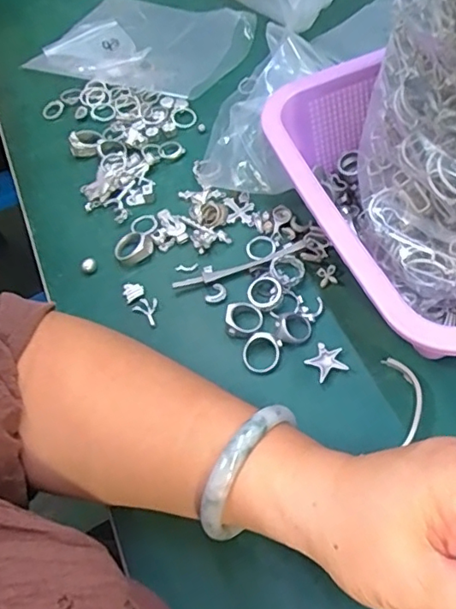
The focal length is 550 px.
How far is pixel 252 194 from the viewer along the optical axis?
1.361 feet

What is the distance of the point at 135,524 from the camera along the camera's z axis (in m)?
0.30

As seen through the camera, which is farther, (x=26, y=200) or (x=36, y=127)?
(x=36, y=127)

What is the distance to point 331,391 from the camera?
0.33 metres

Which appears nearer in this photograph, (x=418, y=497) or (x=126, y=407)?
(x=418, y=497)

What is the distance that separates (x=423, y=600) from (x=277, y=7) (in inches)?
21.61

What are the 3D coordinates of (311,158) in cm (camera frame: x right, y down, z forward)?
(6.2, -10.8, 39.5)

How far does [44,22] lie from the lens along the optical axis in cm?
60.2

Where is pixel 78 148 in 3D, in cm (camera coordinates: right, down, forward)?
(-12.5, -13.2, 47.0)

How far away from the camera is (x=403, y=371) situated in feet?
1.07

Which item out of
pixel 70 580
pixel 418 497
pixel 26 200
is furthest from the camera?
pixel 26 200

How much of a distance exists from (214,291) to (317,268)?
0.241ft

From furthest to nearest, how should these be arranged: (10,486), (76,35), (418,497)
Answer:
(76,35), (10,486), (418,497)

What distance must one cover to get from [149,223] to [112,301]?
0.07 m

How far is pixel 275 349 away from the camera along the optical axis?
0.35 m

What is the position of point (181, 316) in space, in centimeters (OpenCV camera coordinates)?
(-3.0, 0.8, 37.6)

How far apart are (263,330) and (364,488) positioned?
153 millimetres

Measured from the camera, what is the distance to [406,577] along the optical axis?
0.659 feet

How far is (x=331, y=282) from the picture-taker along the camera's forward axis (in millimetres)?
372

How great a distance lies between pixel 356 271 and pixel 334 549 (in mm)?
134

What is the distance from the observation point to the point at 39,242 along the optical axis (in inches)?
16.89

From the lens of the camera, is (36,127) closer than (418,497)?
No

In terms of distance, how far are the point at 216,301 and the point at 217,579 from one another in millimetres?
167
